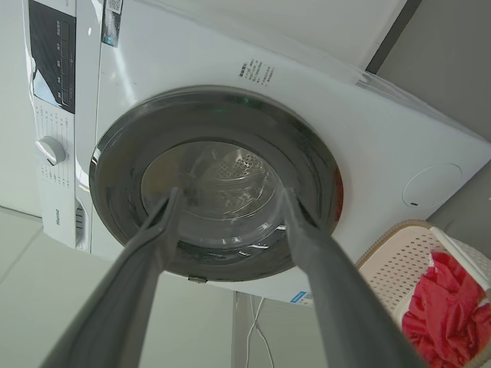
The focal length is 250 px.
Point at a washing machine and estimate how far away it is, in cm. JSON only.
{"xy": [175, 106], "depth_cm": 36.5}
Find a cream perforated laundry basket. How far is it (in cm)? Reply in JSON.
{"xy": [393, 265], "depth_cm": 52.7}
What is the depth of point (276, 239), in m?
0.582
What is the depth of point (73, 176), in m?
0.513
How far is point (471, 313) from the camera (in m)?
0.361
